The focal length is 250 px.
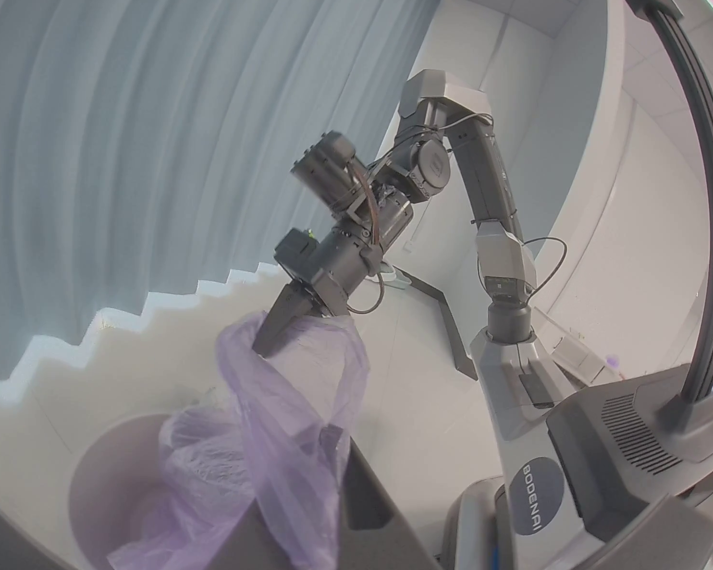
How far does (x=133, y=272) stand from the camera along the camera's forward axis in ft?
1.63

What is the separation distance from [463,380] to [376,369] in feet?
1.75

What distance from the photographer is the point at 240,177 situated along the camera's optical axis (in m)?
0.74

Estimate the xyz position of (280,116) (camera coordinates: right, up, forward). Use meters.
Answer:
(-0.244, 0.596, 0.756)

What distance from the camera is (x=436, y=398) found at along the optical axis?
0.95 meters

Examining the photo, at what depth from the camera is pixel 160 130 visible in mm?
394

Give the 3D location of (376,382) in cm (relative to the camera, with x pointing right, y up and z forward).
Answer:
(7.9, -35.3, 87.3)

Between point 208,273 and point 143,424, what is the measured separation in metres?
0.73

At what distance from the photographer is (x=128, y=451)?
19.4 centimetres

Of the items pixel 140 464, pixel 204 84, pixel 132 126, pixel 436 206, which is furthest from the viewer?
pixel 436 206

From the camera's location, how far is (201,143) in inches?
21.19

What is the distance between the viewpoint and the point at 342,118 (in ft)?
3.73

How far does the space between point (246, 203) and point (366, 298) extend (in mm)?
938

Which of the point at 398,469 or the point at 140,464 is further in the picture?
the point at 398,469

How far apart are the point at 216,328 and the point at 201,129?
59.4cm

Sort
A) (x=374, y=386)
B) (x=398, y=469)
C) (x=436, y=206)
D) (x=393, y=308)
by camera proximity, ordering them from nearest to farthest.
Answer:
1. (x=398, y=469)
2. (x=374, y=386)
3. (x=393, y=308)
4. (x=436, y=206)

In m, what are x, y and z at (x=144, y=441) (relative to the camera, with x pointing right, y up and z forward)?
(-0.268, -0.202, 0.211)

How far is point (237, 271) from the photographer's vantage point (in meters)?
1.09

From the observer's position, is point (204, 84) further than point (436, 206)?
No

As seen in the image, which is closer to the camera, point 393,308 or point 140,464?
point 140,464

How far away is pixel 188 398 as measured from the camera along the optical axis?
0.46 m

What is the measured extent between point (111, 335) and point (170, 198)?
1.372 feet

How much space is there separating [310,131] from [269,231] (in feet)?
1.56
